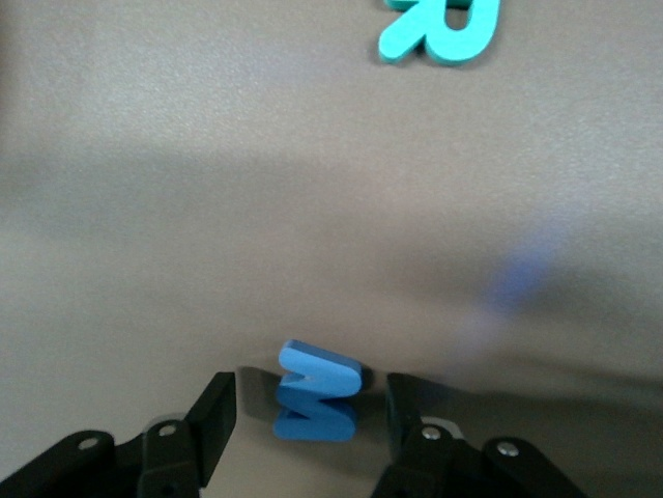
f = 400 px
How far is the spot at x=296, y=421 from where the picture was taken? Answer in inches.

6 in

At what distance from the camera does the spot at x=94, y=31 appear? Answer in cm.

14 cm

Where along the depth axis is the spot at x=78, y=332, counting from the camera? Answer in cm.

17 cm

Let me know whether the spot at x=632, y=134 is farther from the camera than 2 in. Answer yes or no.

Yes

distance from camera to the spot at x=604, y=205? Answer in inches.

5 in

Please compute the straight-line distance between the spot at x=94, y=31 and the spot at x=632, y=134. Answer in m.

0.18 m

